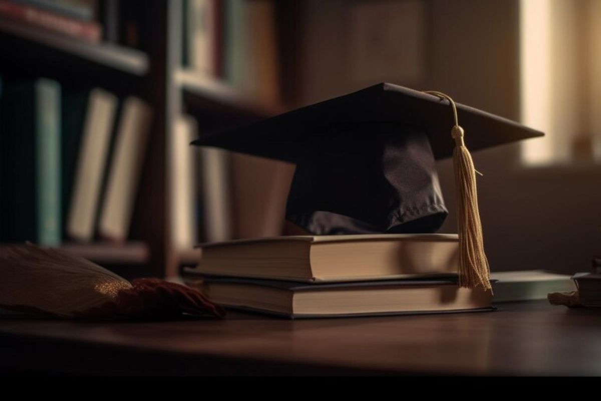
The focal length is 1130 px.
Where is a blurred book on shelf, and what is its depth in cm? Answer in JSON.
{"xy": [91, 164], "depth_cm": 172.8}
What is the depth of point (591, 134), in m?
1.941
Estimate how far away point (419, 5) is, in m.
2.129
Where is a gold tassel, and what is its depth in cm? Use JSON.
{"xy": [467, 213], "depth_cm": 100.0}
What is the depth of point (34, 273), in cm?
98.8
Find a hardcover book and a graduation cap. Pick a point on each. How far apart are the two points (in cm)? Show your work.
Hardcover book: at (346, 296), depth ~ 96.6 cm
Graduation cap: at (379, 163), depth ~ 105.2 cm
Offset in the image plane ~ 12.1 cm
Depth offset = 105.2 - 96.6 = 8.6 cm
Total distance = sqrt(offset in the image plane**2 + depth offset**2) = sqrt(12.1**2 + 8.6**2) = 14.8 cm
